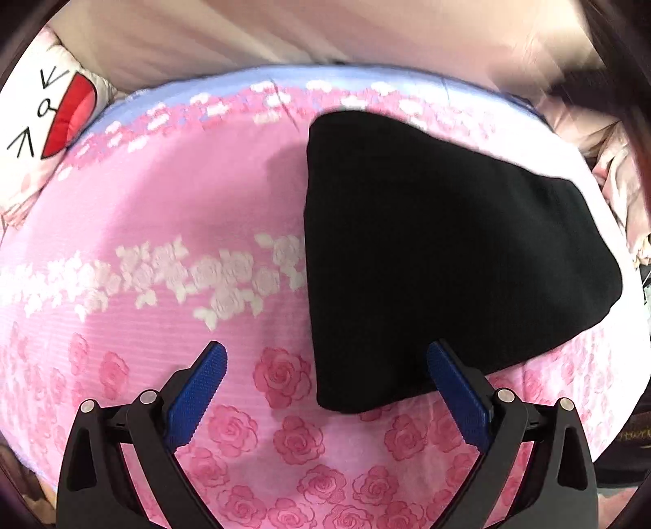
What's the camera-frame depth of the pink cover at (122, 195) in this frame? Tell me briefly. That's 20.5 cm.
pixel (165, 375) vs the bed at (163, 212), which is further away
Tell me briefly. That would be the bed at (163, 212).
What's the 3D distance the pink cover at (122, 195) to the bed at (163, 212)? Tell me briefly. That's roughly 8.2 cm.
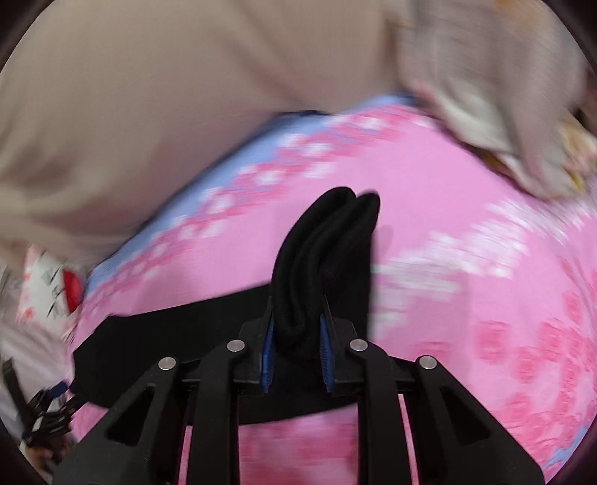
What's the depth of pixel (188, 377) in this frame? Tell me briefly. That's 6.1 cm.
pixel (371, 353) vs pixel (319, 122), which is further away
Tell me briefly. That would be pixel (319, 122).
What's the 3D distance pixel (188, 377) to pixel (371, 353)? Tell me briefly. That's roughly 6.3 cm.
